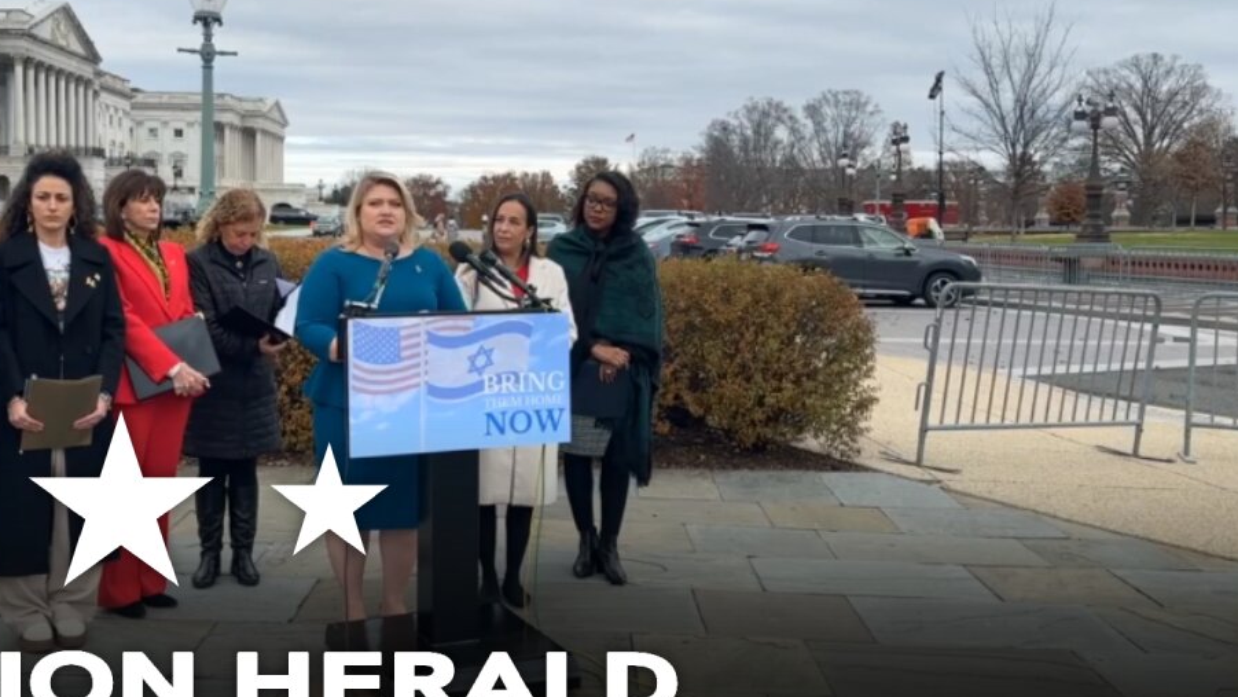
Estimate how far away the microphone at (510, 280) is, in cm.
538.1
